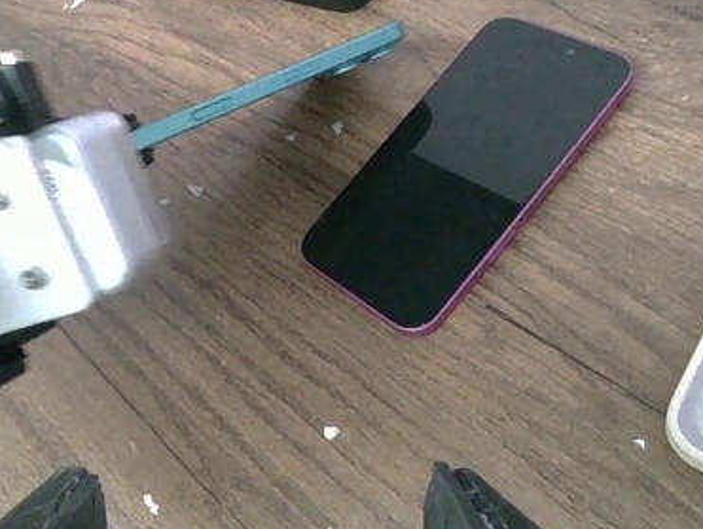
Check which of the spot at (x=247, y=139) and the dark phone at pixel (x=470, y=171) is farther from the camera. -> spot at (x=247, y=139)
The spot at (x=592, y=446) is how far from the camera (inches)? Just the number. -> 10.2
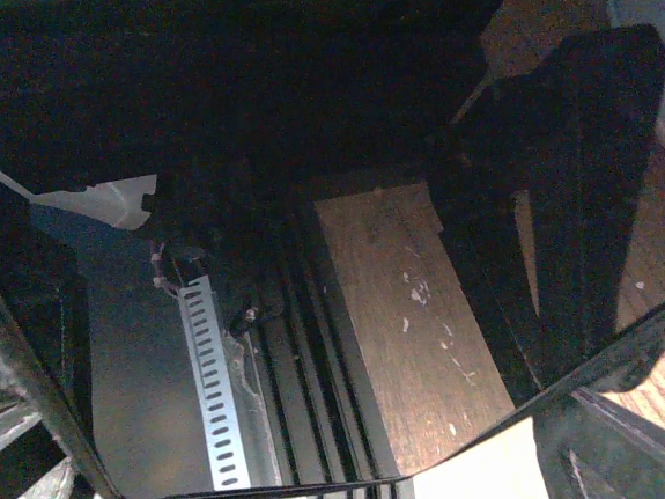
Check which of the spot at (x=446, y=479) and the spot at (x=608, y=433) is farther from the camera. -> spot at (x=446, y=479)
The spot at (x=573, y=440) is how far from the camera (inches)? Just the number. -> 3.3
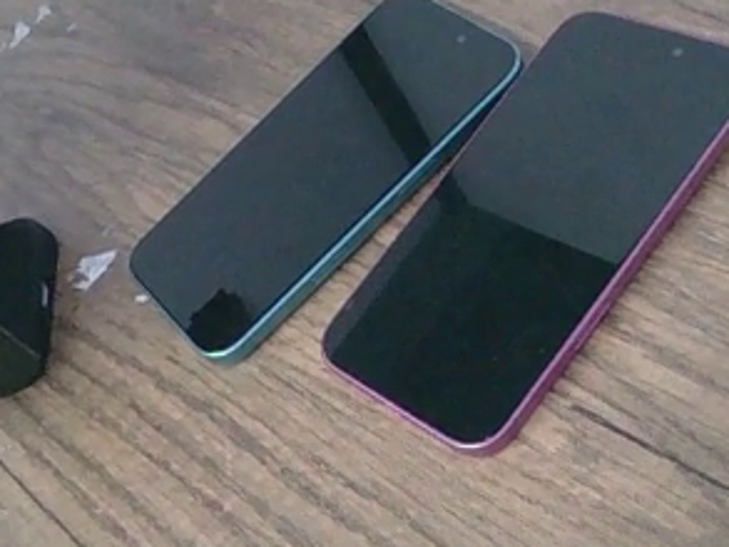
Check which of the teal-edged phone at pixel (x=322, y=165) and the magenta-edged phone at pixel (x=546, y=215) is farther from the camera. -> teal-edged phone
The spot at (x=556, y=525) is how far from the camera (inches)? Just the number. -> 10.0
